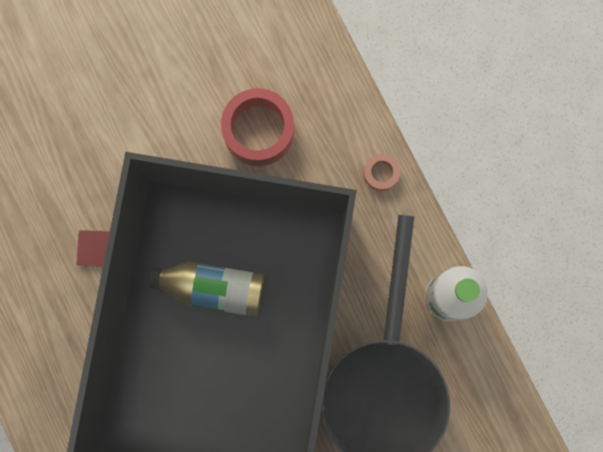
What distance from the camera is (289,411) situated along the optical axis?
4.532ft

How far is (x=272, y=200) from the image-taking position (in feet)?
4.600

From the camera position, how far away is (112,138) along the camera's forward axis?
1.434 meters

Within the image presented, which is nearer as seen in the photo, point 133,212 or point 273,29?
point 133,212

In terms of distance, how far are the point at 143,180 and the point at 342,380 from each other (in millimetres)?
396

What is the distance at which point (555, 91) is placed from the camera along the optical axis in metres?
2.410

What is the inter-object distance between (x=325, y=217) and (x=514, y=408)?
380 mm

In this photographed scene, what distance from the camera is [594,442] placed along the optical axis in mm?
2301

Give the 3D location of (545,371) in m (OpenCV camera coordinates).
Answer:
(0.574, 0.343, 2.322)

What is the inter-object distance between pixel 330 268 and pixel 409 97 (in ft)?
3.576

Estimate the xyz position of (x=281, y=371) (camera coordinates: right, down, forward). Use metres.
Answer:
(-0.029, 0.205, 1.389)

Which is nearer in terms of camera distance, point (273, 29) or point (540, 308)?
point (273, 29)

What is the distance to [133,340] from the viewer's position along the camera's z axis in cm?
139.3

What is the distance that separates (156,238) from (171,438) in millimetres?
282

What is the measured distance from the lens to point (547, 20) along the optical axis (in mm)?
2434

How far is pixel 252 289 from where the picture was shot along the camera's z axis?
1.344 metres

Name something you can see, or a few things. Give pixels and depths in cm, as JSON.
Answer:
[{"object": "tile", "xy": [91, 248], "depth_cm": 140.3}, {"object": "bottle", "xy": [211, 287], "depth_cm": 134.3}]

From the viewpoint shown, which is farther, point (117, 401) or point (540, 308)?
point (540, 308)
